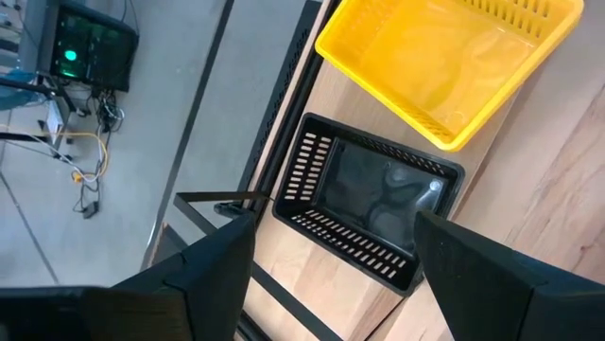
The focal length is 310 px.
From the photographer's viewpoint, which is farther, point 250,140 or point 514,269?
point 250,140

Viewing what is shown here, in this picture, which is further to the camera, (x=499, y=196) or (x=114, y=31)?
(x=114, y=31)

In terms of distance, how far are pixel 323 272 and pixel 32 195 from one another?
14.493 ft

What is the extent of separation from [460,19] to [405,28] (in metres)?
0.05

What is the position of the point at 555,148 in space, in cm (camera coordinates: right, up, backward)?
(22.5, 2.3, -27.3)

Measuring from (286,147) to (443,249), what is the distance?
1.146ft

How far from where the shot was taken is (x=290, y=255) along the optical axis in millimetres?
430

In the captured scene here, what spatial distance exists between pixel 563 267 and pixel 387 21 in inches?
10.74

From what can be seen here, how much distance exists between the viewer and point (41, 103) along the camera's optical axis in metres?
2.87

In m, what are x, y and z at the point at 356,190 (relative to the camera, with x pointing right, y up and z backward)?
(0.055, -0.019, -0.330)

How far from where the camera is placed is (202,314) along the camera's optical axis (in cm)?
6.6

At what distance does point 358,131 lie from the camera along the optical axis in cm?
27.4

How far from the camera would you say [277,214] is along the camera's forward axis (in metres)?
0.32

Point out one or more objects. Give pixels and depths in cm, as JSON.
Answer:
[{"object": "black basket", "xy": [368, 205], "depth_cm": 32.2}]

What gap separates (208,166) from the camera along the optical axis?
1.85 m

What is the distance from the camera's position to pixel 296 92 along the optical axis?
408 millimetres

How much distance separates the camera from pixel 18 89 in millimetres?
2650

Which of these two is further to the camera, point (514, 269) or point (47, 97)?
point (47, 97)
